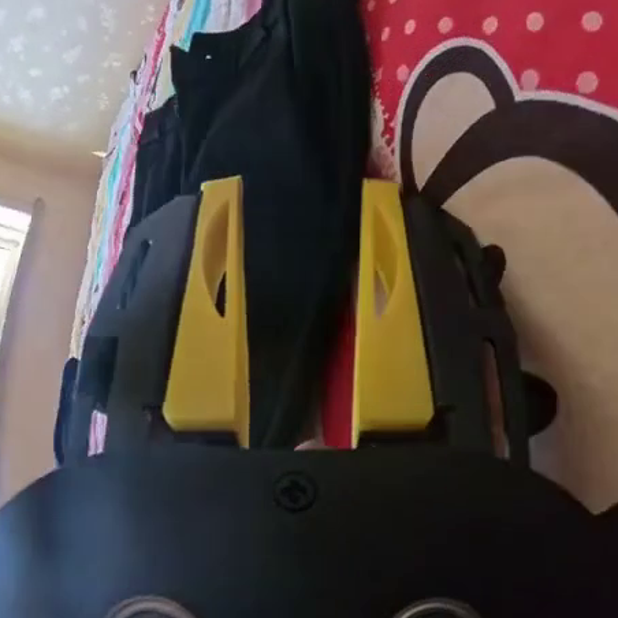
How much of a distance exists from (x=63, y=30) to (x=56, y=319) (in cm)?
116.2

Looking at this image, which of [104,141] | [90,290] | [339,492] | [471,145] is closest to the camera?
[339,492]

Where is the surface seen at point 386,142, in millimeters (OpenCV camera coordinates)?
(33, -67, 146)

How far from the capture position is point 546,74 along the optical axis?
8.8 centimetres

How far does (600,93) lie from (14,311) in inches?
72.15

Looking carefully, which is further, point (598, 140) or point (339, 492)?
point (598, 140)

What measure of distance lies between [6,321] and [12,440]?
0.486 m

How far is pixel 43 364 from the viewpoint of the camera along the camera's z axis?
1.370 metres

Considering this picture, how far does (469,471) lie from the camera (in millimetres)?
56

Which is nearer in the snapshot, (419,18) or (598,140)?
(598,140)

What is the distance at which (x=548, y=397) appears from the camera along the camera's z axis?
0.092 m

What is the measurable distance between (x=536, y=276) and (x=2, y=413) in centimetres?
176.1

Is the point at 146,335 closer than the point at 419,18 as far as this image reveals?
Yes

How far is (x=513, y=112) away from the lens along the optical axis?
0.099 meters

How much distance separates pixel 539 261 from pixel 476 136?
47mm

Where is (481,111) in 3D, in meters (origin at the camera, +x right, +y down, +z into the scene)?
(0.059, -0.062, 0.108)

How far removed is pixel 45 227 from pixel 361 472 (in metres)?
1.916

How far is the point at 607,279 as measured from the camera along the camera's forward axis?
0.080 meters

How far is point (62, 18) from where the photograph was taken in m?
0.900

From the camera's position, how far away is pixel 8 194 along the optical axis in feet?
4.648

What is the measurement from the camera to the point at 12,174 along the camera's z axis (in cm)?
143.8

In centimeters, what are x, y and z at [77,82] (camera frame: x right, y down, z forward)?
(-95.4, -85.3, 117.8)

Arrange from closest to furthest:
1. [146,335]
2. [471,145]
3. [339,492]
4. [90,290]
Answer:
[339,492]
[146,335]
[471,145]
[90,290]
